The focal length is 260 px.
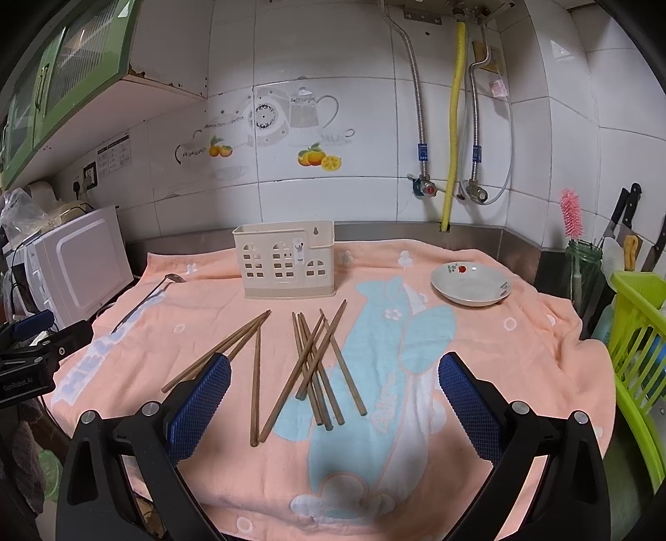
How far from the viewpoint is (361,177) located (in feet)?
1.832

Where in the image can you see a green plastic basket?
(637, 345)

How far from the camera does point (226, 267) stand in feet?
1.975

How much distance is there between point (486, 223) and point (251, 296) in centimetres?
62.0

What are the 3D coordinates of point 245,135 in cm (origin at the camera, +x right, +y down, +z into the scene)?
(-20.6, -35.0, 51.1)

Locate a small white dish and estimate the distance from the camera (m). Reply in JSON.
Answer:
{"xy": [470, 285], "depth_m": 0.513}

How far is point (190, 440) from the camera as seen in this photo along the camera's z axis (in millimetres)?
64

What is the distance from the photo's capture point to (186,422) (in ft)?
0.211

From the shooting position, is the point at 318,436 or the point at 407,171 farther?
the point at 407,171

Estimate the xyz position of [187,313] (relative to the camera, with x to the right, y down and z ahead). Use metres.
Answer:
(-0.295, 0.061, 0.463)

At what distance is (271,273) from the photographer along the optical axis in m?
0.493

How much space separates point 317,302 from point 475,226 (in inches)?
17.43

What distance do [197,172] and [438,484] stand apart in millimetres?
756

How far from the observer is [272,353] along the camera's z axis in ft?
1.223

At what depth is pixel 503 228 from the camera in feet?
1.869

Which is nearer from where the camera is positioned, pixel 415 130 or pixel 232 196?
pixel 415 130

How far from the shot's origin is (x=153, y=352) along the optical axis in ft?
1.166

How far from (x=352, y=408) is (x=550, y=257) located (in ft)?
1.740

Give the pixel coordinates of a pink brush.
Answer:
(572, 215)

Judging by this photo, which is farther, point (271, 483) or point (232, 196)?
point (232, 196)
